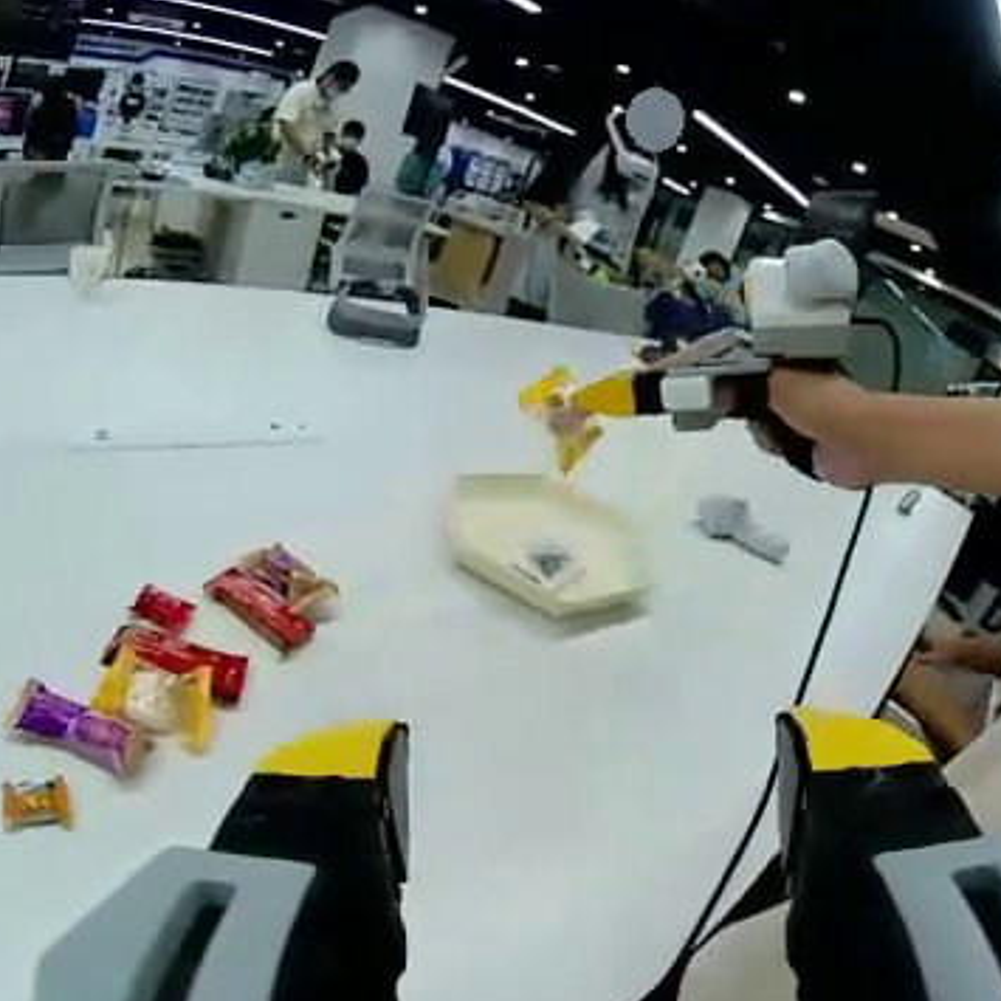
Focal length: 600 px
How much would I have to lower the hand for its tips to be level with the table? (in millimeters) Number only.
213
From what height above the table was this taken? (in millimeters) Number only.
301
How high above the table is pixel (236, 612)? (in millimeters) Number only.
0
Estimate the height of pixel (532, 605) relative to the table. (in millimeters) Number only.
0
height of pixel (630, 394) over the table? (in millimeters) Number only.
208
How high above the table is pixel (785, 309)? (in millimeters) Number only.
297
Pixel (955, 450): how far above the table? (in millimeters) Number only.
268
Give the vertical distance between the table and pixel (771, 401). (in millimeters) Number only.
241
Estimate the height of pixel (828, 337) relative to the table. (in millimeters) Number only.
292
